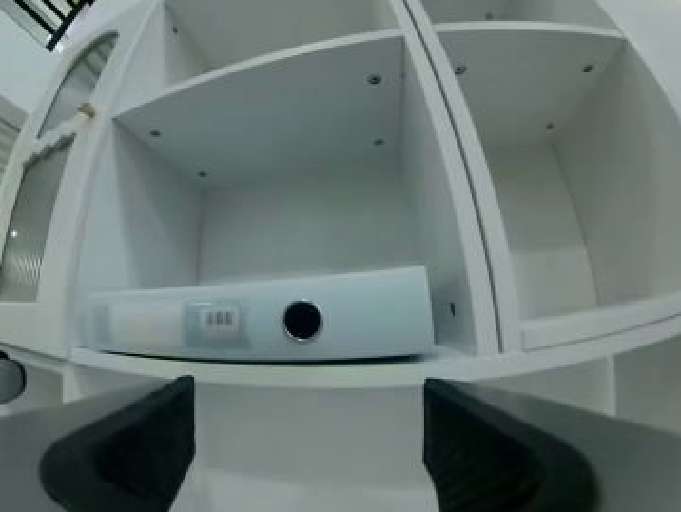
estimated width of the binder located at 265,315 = 6.2 cm.
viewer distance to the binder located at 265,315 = 20.1 cm.
